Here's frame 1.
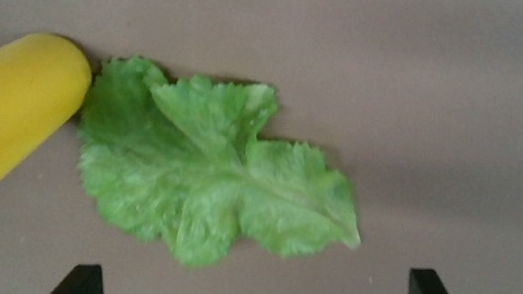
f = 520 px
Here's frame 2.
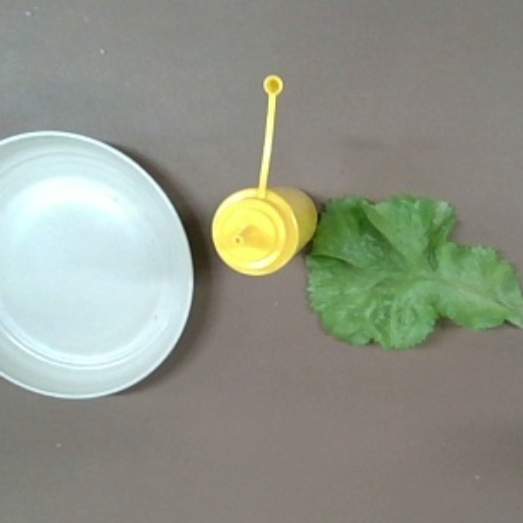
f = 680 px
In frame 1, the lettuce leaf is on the left.
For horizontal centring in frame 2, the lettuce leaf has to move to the left.
